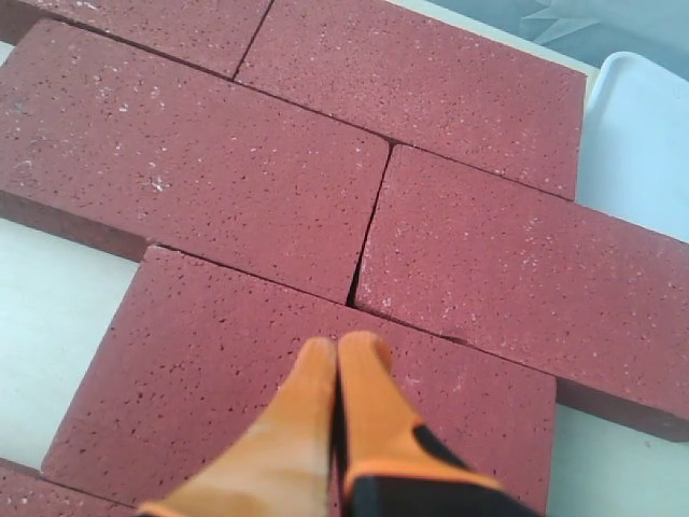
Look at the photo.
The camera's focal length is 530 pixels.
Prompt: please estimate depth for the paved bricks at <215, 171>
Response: Approx. 31.2 cm

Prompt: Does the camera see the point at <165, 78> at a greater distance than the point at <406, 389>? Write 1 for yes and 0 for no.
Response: 1

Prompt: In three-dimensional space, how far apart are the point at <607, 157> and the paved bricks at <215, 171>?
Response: Approx. 31.4 cm

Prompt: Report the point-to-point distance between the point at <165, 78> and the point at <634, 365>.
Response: Approx. 32.8 cm

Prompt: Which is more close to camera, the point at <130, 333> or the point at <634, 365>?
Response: The point at <130, 333>

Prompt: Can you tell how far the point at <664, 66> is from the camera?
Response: Approx. 48.8 cm

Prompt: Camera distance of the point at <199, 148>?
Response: Approx. 31.6 cm

